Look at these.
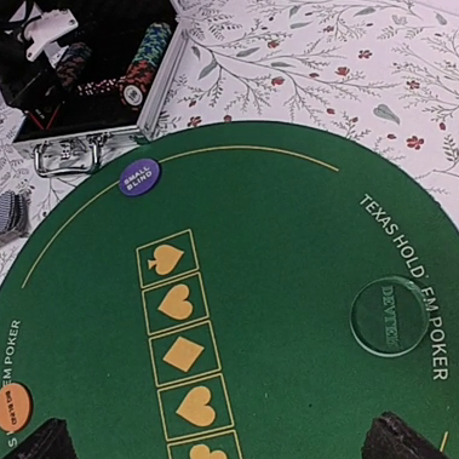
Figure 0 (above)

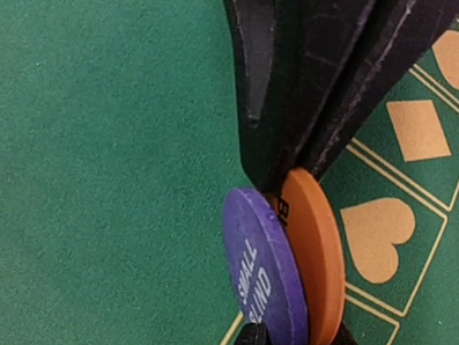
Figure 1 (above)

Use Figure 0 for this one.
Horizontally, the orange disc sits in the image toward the left.
